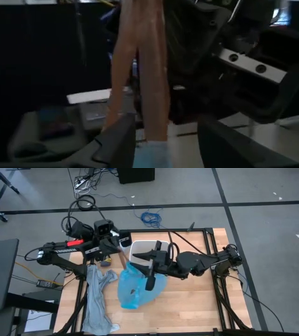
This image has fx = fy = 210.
the surface at (298, 13) range from camera (inches): 99.3
the surface at (42, 113) distance from lens (inches): 49.9
the surface at (234, 158) camera depth (inches): 2.6
foreground pick, the surface at (35, 151) vs the surface at (119, 157): surface at (119, 157)
